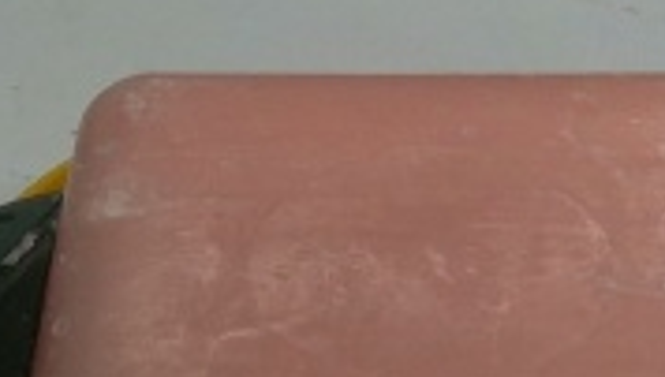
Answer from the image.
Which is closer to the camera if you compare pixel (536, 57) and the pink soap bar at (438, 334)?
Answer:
pink soap bar at (438, 334)
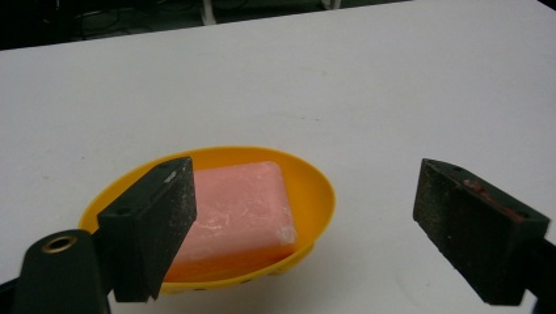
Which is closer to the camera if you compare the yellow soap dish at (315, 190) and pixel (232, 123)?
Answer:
yellow soap dish at (315, 190)
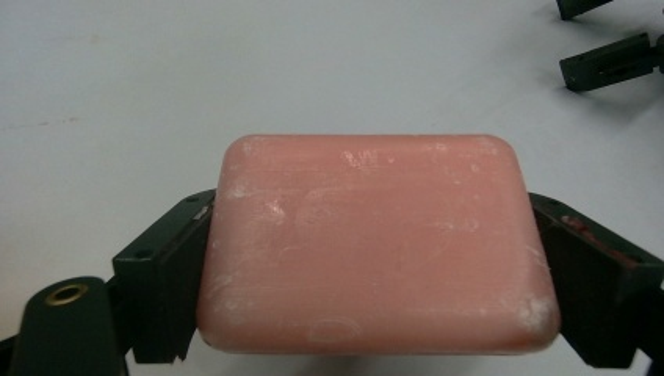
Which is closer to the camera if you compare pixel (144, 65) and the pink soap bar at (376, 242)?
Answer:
pink soap bar at (376, 242)
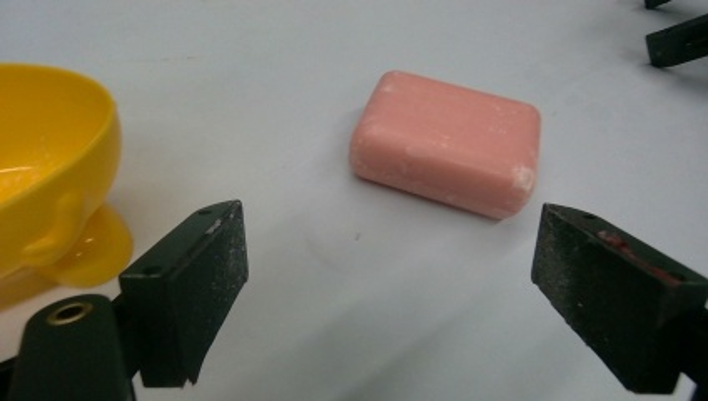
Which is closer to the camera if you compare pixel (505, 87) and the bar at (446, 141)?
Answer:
bar at (446, 141)
